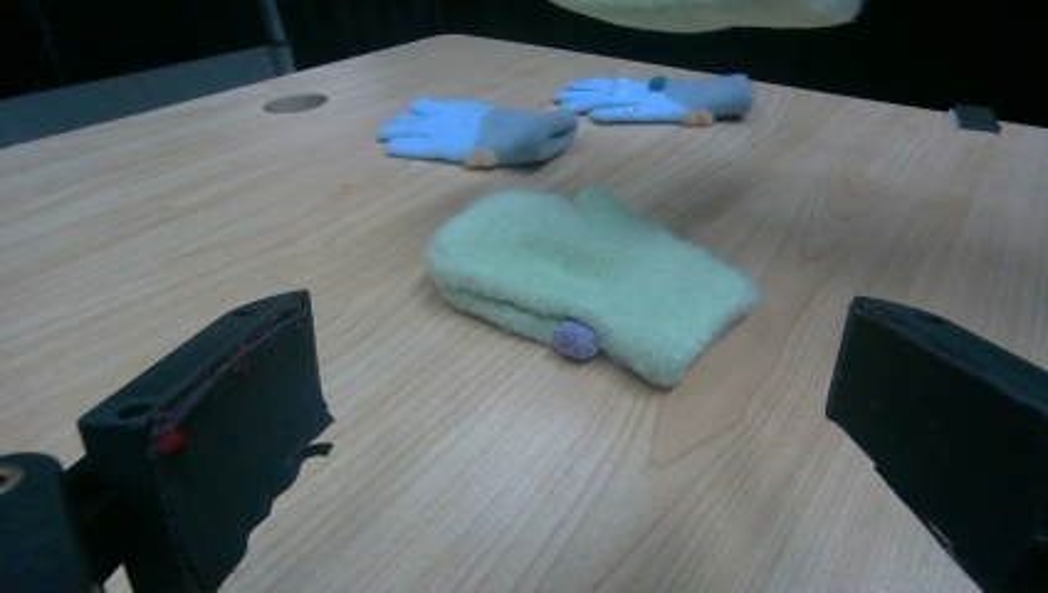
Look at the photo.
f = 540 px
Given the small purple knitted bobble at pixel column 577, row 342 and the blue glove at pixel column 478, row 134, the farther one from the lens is the blue glove.
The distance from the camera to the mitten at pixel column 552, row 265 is 192 millimeters.
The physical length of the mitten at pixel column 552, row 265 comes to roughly 106 millimeters.
